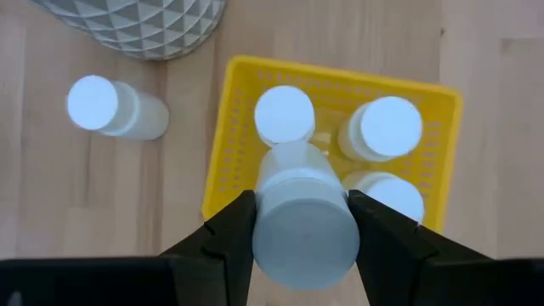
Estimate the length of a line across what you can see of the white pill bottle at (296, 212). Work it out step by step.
Actual span ≈ 2.9 cm
Opposite edges: (257, 210), (352, 215)
Apparent span = √((352 − 257)² + (215 − 210)²) = 95 px
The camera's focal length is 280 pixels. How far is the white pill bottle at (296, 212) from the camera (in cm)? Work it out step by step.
Distance from the camera = focal length × actual span ÷ apparent span = 280 × 2.9 ÷ 95 = 8.5 cm
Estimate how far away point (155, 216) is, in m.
0.24
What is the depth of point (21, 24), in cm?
25.5
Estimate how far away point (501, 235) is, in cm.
22.0
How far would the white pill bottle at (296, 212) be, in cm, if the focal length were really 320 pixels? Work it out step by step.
Distance from the camera = focal length × actual span ÷ apparent span = 320 × 2.9 ÷ 95 = 9.8 cm
